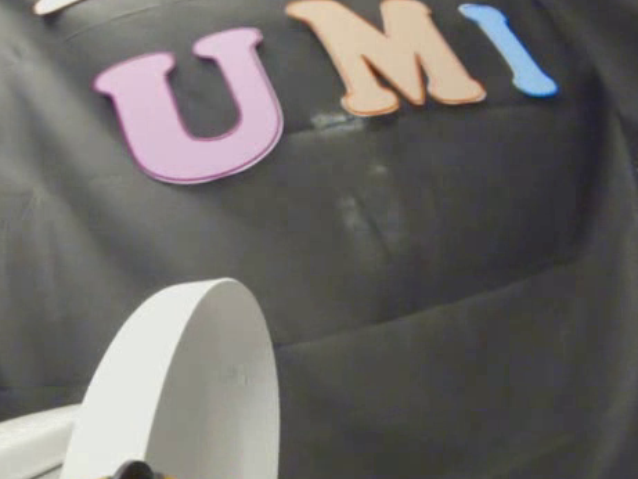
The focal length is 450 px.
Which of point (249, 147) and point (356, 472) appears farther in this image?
point (249, 147)

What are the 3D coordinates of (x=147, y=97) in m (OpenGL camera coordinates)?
(-0.284, 0.303, -0.745)

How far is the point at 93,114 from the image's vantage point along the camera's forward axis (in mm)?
733

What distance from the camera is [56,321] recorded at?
2.052 feet

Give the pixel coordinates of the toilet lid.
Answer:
(202, 384)

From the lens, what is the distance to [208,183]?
0.735 meters

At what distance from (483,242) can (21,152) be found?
2.806ft

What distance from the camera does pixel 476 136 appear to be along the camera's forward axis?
831 millimetres

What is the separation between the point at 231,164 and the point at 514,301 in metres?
0.571

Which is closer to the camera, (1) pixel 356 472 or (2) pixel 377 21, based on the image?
(1) pixel 356 472

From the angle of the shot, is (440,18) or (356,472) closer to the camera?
(356,472)

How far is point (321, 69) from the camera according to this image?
2.618 ft

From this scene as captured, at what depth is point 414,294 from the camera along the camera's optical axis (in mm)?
749

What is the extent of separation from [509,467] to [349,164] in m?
0.683

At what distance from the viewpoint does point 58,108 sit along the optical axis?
0.719m

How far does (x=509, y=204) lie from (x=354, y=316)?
39.7cm

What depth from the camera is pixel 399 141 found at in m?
0.796

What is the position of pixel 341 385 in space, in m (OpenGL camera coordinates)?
(0.046, -0.257, -0.689)
